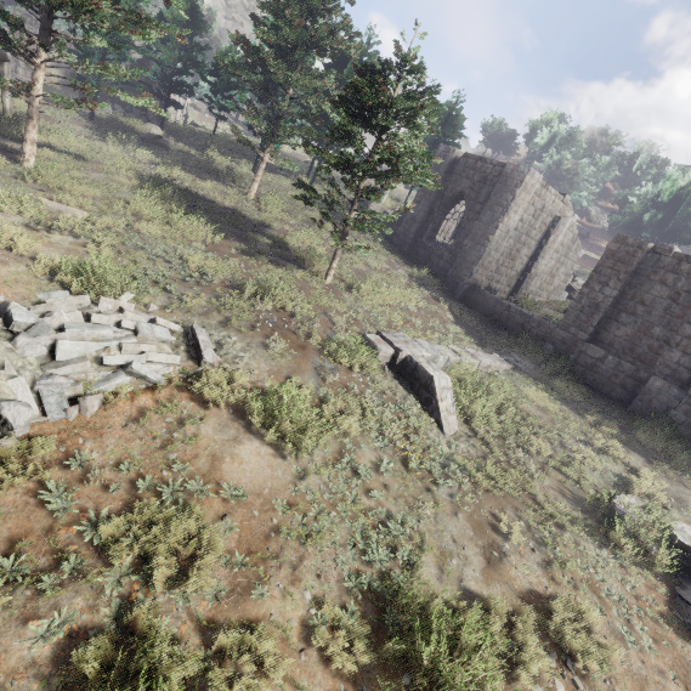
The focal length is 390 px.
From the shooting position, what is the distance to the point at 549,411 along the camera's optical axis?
12.8 m

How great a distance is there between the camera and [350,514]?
6337mm

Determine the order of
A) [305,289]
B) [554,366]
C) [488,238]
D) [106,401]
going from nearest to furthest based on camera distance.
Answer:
1. [106,401]
2. [305,289]
3. [554,366]
4. [488,238]

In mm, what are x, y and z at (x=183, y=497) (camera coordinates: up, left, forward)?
(-2149, 2303, 5510)

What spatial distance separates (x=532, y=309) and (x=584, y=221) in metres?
70.3

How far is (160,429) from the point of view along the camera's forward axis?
6.25 m

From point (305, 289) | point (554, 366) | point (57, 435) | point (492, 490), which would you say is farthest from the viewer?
point (554, 366)

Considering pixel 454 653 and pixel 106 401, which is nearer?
pixel 454 653

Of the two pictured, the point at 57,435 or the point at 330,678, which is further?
the point at 57,435

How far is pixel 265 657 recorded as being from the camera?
4.39 metres

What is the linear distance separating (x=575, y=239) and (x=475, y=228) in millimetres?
9309

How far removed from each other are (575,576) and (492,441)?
337 cm

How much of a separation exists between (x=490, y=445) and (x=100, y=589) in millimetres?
8617

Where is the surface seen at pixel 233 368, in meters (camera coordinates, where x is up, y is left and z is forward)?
(-0.46, 2.32, 8.00)

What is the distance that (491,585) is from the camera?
658 cm

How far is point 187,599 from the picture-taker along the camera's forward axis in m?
4.50

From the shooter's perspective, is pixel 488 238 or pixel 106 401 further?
pixel 488 238

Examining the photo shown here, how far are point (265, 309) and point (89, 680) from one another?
8.13m

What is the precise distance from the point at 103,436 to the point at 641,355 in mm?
17570

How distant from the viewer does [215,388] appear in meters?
7.42

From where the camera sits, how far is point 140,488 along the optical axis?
207 inches

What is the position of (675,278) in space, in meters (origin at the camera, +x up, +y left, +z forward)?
(2.47, -12.05, 14.46)

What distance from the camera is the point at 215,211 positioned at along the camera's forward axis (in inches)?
651
